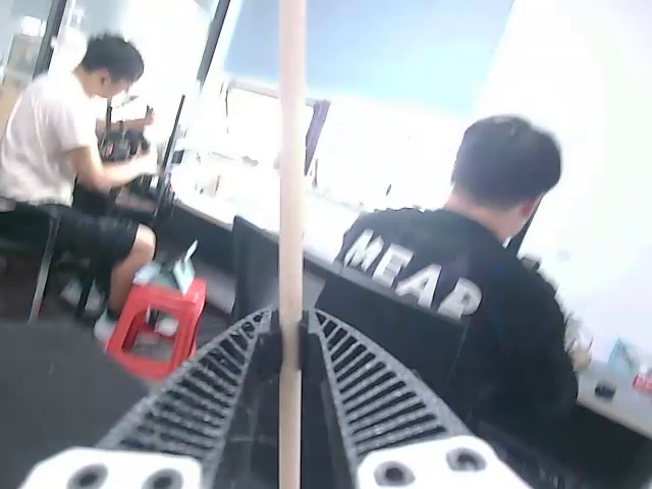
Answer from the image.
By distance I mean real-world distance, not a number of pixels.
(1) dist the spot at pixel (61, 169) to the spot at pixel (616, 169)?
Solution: 1.85m
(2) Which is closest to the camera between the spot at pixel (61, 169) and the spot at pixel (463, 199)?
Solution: the spot at pixel (463, 199)
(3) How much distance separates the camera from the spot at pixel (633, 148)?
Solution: 1.60m
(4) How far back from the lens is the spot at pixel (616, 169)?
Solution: 1.63m
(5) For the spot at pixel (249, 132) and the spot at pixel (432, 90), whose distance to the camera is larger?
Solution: the spot at pixel (249, 132)
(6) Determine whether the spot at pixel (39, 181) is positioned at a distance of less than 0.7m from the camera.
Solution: nope
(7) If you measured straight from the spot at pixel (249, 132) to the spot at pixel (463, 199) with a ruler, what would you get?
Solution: 1.87m
